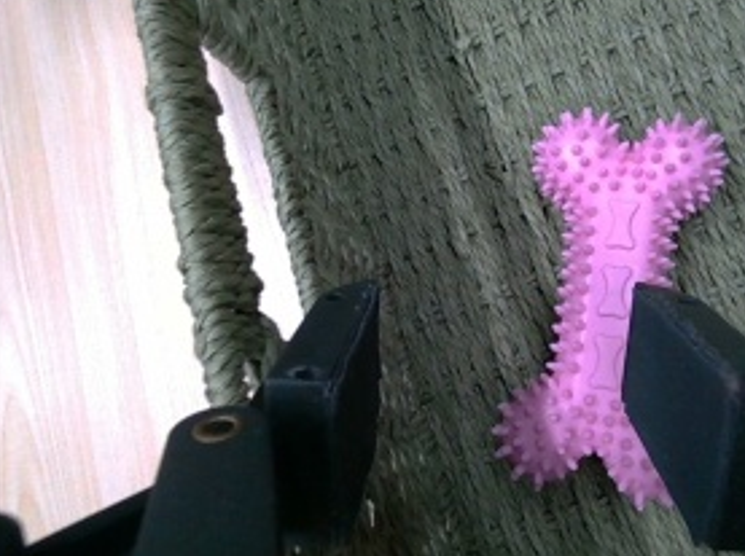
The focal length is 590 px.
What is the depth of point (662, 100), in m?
0.206
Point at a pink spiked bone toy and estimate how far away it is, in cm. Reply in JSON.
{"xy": [625, 189], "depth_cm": 17.5}
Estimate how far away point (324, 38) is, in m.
0.245
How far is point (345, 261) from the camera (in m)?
0.182
